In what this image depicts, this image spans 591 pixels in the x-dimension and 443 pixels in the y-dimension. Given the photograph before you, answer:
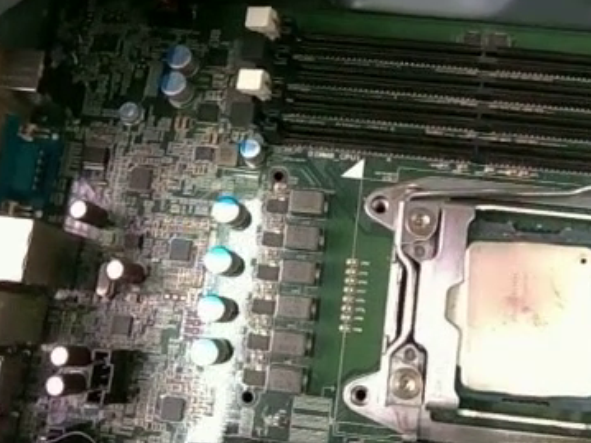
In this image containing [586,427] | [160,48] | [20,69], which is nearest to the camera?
[586,427]

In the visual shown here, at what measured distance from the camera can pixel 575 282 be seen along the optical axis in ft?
0.576

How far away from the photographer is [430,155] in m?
0.195

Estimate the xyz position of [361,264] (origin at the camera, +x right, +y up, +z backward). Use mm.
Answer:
(20, -13, -194)

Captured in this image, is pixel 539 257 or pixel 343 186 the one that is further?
pixel 343 186

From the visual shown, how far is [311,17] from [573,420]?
146 millimetres

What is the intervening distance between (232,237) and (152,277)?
27 millimetres

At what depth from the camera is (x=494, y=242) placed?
0.181 metres

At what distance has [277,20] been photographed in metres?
0.196

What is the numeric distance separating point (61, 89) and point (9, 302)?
6.5 centimetres

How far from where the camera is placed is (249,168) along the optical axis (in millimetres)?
205

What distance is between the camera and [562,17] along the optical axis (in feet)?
0.630

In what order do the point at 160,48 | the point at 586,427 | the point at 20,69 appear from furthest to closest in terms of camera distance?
the point at 160,48
the point at 20,69
the point at 586,427

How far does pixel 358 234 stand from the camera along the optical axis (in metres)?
0.196

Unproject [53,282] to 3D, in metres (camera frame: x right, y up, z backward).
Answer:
(-0.070, -0.018, -0.200)

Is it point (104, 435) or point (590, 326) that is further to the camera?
point (104, 435)

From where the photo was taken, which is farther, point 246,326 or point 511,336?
point 246,326

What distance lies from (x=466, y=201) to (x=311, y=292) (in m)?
0.053

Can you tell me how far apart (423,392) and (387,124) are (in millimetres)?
81

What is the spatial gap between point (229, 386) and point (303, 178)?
6.5 centimetres

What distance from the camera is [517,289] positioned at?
0.178 metres

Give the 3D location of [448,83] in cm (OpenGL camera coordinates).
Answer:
(4.7, 4.3, -19.6)

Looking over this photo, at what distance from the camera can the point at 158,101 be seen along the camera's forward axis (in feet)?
0.701
